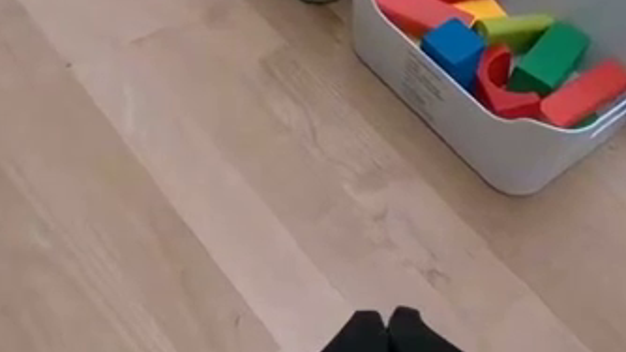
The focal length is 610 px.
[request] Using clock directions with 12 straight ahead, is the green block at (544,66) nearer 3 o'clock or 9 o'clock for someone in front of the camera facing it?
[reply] 9 o'clock
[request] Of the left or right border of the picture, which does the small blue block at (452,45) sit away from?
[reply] left
